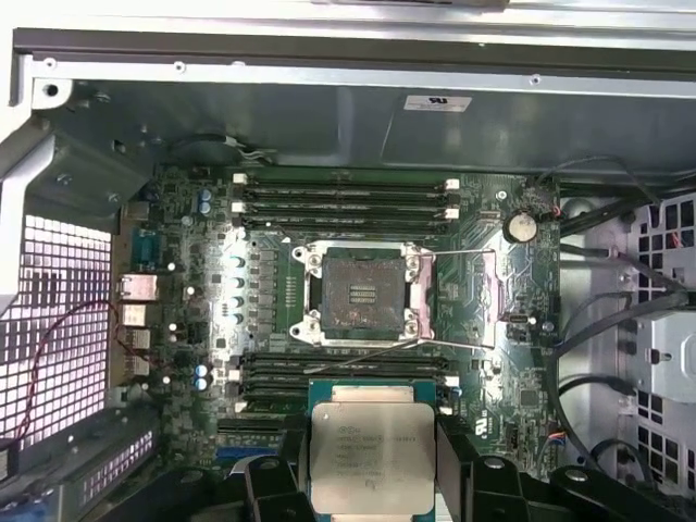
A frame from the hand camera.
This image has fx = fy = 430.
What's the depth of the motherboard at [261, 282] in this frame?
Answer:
around 309 millimeters
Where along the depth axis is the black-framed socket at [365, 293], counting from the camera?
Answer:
around 309 millimeters
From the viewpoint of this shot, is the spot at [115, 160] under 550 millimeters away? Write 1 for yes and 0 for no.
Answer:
1
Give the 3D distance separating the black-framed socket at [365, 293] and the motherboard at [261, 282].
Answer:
around 75 millimeters
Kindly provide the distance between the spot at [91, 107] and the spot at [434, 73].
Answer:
around 149 millimeters
